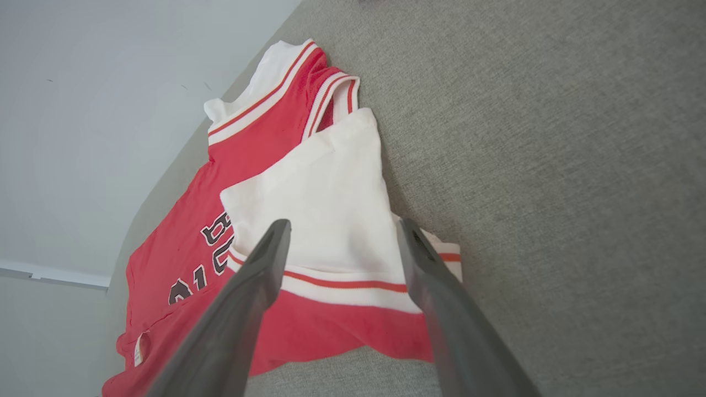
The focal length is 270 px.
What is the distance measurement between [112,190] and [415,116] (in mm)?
895

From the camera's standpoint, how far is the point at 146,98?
0.56 m

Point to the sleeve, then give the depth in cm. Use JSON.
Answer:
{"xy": [325, 187], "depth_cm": 16.5}

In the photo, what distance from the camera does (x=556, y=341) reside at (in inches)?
3.34

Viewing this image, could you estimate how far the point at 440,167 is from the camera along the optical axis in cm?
13.2

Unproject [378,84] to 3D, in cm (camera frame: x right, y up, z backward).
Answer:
(1.7, 7.3, -17.4)

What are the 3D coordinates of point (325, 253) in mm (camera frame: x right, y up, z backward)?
(-15, -31, -149)

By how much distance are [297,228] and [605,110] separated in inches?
6.05

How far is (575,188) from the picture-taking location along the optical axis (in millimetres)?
95

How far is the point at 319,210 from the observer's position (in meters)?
0.16

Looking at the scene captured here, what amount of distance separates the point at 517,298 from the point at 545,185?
0.142 feet

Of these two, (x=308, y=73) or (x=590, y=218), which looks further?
(x=308, y=73)

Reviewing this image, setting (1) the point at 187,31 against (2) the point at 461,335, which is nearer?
(2) the point at 461,335

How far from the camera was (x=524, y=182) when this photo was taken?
10.7 cm

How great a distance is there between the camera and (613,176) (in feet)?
0.29

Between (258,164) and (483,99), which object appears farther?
(258,164)

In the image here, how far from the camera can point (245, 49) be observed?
52.9 cm

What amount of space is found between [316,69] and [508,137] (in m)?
0.15
